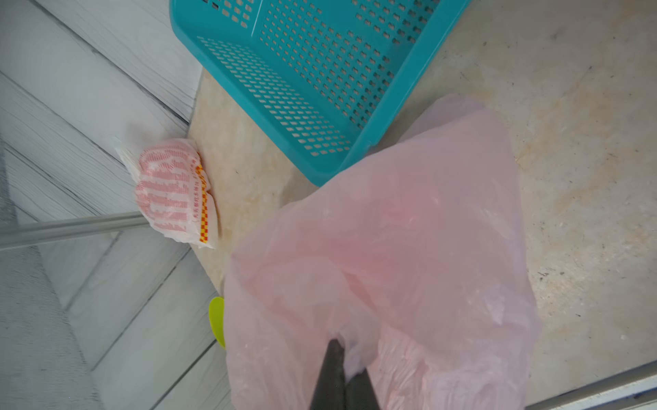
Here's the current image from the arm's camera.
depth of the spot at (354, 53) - 28 cm.
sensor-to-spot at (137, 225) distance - 58 cm.
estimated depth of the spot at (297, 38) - 31 cm.
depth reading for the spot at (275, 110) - 26 cm.
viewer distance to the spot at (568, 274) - 21 cm.
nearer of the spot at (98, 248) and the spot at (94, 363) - The spot at (94, 363).
